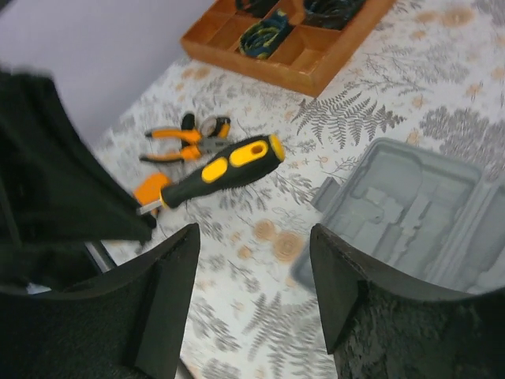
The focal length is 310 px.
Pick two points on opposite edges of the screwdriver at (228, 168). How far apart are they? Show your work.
Physical span ≈ 8.3 cm
Edges: (159, 194), (283, 148)
Span in the image = √((283 - 159)² + (194 - 148)²) = 132 px
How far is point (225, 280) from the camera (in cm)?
38.4
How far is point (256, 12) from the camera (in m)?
0.559
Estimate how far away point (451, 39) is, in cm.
42.5
